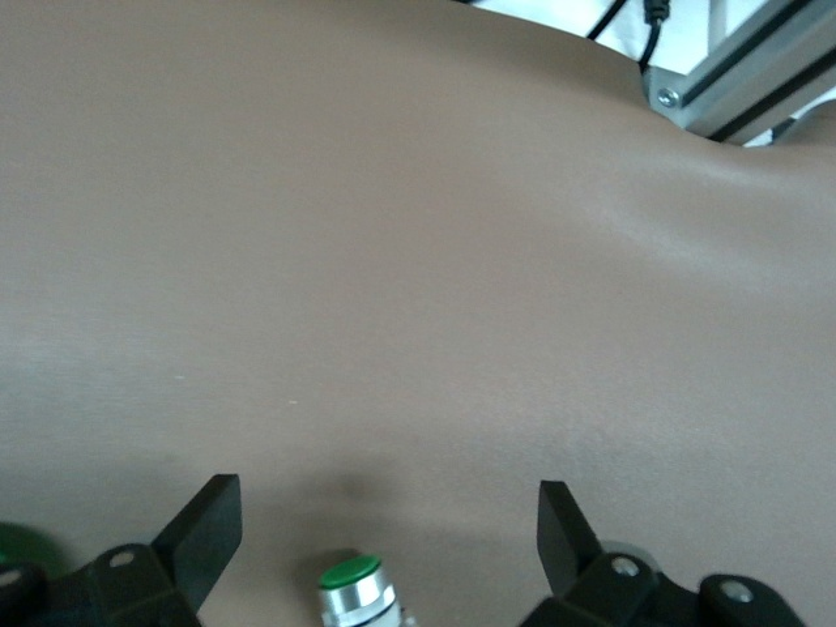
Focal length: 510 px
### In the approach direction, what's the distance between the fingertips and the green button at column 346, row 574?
Roughly 2.6 centimetres

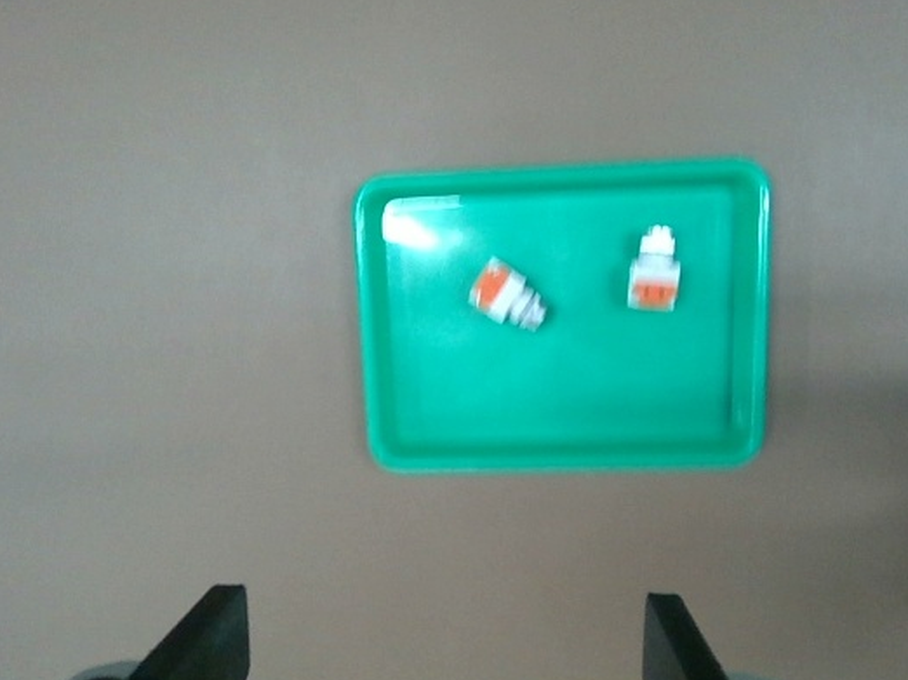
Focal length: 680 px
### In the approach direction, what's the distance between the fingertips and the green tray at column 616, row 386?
Roughly 43.2 centimetres

